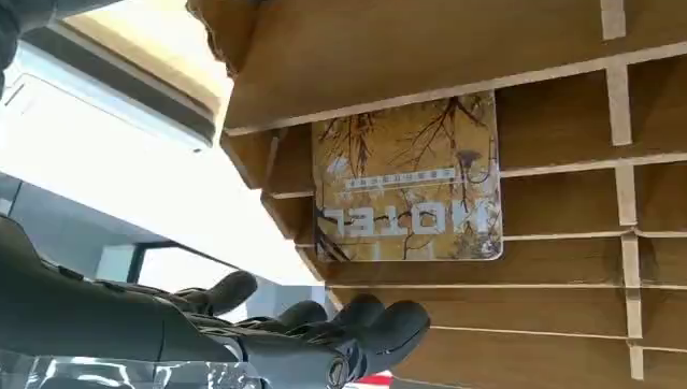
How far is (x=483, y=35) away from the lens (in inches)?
4.20

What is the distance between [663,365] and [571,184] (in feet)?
0.275

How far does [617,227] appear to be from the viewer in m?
0.121

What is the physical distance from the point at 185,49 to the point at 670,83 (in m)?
0.202

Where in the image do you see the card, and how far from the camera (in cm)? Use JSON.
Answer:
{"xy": [411, 178], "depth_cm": 12.6}

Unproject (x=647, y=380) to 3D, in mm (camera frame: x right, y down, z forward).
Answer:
(104, 64, 165)

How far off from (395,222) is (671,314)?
0.093m

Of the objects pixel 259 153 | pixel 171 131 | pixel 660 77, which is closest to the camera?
pixel 660 77

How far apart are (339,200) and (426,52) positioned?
0.154 ft

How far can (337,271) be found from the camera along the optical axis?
0.581 feet

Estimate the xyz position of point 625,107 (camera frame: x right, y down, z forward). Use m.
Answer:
(0.057, -0.018, 0.100)

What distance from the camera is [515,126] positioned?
0.121m

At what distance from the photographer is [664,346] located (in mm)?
145

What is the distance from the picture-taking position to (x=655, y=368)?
166 mm

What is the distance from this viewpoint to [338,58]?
0.414 feet

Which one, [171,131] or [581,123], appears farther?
[171,131]

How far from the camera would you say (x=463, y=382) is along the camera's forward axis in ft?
0.623

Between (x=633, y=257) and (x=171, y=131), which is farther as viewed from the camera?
(x=171, y=131)
